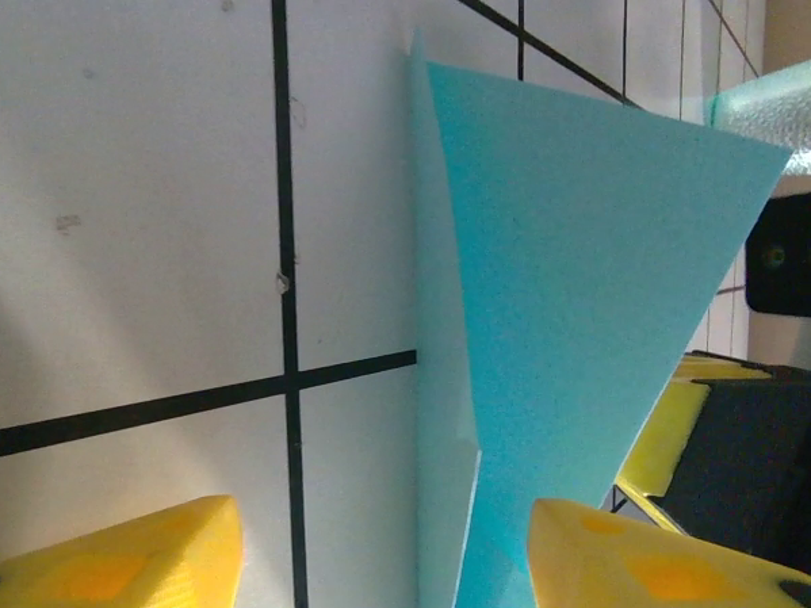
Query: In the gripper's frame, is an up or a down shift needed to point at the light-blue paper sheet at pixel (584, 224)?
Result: up
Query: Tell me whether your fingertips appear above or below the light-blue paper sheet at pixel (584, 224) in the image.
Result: below
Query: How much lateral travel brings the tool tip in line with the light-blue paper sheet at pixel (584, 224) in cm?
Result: right: 5.3 centimetres
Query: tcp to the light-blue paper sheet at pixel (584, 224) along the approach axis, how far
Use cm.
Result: approximately 7.0 centimetres
